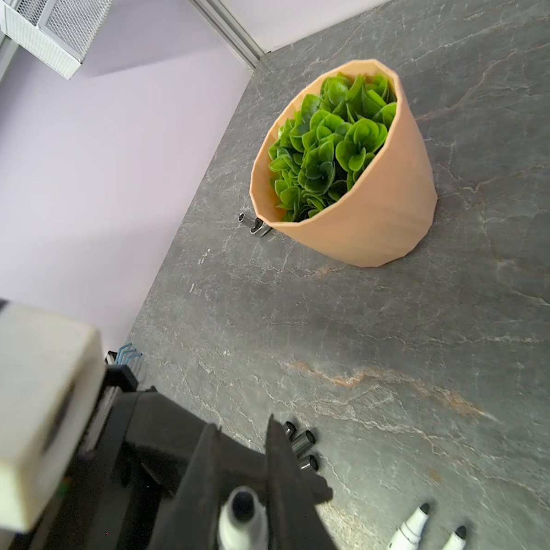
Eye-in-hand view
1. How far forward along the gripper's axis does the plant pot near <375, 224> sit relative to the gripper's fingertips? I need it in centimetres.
15.4 cm.
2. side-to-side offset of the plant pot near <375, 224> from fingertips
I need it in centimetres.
Right by 10.2 cm.
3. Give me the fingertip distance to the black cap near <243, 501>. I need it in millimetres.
16 mm.
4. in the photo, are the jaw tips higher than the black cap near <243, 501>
Yes.
